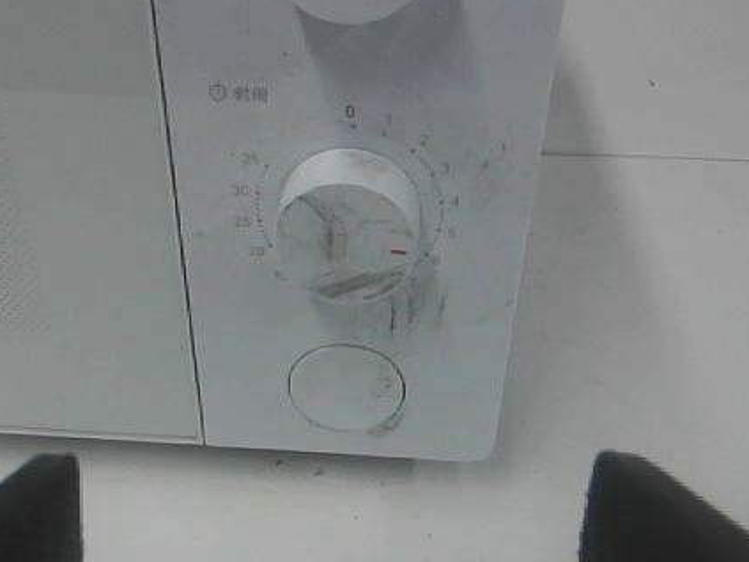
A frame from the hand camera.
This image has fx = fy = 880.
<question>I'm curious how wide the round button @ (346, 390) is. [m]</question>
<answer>around 0.036 meters</answer>
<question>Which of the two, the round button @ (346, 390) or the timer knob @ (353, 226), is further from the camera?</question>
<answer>the round button</answer>
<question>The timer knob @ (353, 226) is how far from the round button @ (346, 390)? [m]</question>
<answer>around 0.072 meters</answer>
